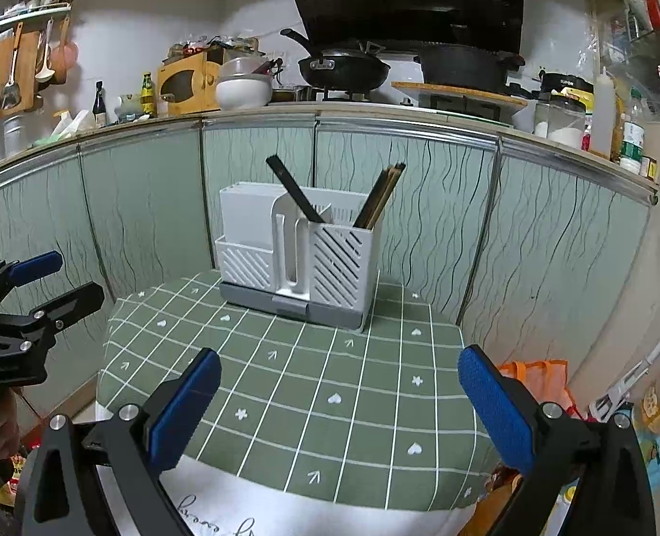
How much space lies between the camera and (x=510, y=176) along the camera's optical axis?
52.1 cm

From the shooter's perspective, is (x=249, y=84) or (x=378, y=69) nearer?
(x=249, y=84)

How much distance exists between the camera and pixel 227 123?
0.806m

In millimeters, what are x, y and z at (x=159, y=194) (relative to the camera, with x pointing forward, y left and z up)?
(803, 542, 235)

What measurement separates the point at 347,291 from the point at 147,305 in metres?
0.345

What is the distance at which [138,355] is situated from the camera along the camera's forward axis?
0.345 m

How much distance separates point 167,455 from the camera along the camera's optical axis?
6.1cm

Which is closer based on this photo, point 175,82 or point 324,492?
point 324,492

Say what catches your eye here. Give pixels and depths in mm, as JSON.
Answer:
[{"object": "black chopsticks", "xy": [296, 190], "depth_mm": 343}, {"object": "utensil holder", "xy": [300, 266], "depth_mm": 406}, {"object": "brown chopsticks", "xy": [382, 197], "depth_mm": 301}]

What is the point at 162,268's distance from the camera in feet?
2.908

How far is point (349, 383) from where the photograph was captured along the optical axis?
34.2cm

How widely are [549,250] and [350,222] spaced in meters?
0.485

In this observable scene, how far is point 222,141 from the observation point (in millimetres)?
842

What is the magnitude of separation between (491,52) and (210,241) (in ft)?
3.821

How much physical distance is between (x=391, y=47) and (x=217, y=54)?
0.720 meters

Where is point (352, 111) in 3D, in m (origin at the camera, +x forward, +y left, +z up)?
(0.642, -0.052, 0.380)

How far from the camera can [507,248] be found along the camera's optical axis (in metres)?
0.585
